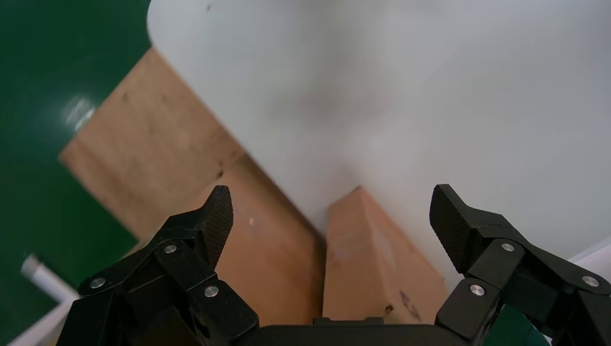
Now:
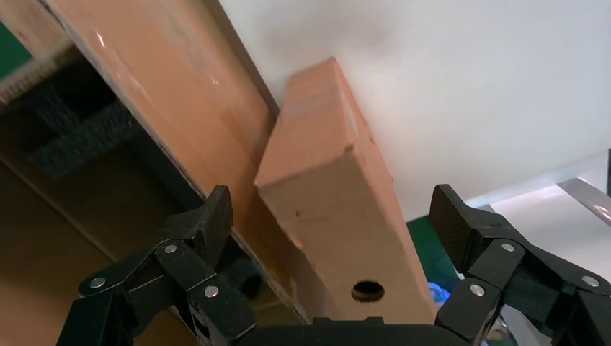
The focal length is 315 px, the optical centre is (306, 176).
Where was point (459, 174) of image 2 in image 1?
hidden
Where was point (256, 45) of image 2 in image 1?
[292, 189]
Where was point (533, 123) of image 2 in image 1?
[562, 197]
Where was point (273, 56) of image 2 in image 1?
[307, 194]
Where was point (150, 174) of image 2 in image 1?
hidden
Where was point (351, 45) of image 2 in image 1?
[370, 172]
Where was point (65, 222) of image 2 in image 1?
out of view
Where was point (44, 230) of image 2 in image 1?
out of view
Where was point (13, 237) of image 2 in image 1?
out of view
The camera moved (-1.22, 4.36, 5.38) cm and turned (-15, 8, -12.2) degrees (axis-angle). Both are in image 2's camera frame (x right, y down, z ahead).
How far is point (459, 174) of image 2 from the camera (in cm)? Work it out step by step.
Same point in image 1: hidden, so can't triangulate
Estimated depth ≈ 41.4 cm
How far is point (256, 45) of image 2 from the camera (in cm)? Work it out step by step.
Same point in image 1: (292, 189)
Lens distortion: small
Corrected for the turn = (292, 189) rotated by (15, -8, 12.2) degrees = (253, 97)
Parallax in y = 97 - 45 = 52 px
Pixels from centre = 97 - 176 = -79 px
Depth = (focal length × move down - pixels from centre × move ahead) / parallax = (315 × 4.36 - (-79) × 5.38) / 52 = (1373.4 - (-425.02)) / 52 = 1798.42 / 52 = 34.6 cm
